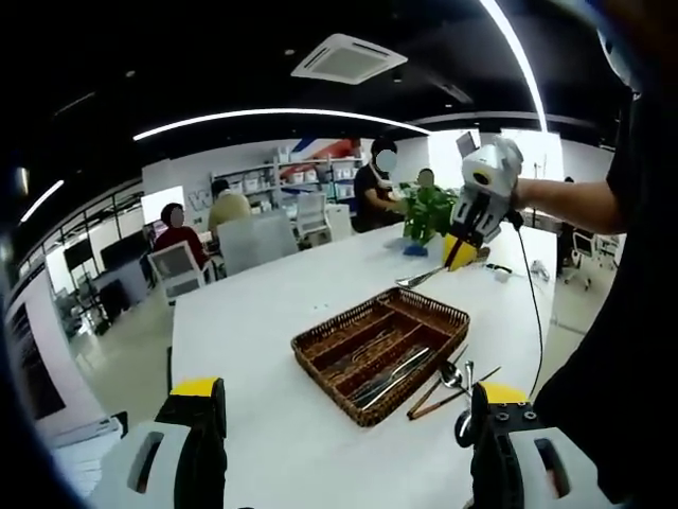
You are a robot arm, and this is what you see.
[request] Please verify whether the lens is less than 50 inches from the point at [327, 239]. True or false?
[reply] False
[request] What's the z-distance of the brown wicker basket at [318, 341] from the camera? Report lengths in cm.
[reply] 52 centimetres
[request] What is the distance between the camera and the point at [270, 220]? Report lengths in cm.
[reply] 125 centimetres
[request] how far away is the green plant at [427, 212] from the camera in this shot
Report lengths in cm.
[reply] 83 centimetres
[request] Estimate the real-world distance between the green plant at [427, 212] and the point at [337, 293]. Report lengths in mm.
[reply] 473 millimetres
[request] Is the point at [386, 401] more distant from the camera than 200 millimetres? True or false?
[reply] True
